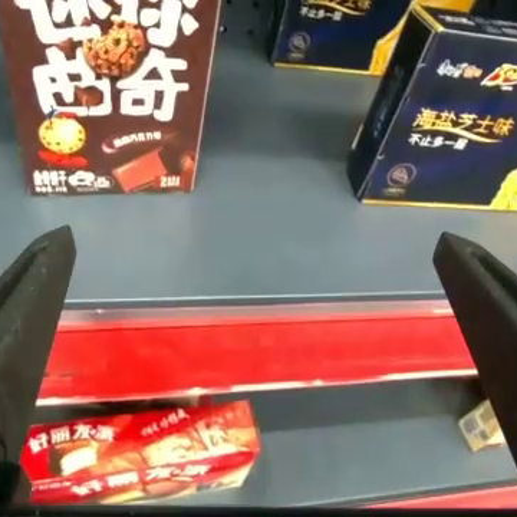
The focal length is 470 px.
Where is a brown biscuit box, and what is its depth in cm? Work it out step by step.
Pixel: (106, 56)
Edges: (13, 97), (204, 97)
Size in pixels = 204 - 13 = 191 px
True size ~ 8.8 cm
Distance = focal length * true size / size in pixels = 470 * 8.8 / 191 = 21.7 cm
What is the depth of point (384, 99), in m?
0.268
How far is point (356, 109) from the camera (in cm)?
38.4
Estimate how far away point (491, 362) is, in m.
0.097
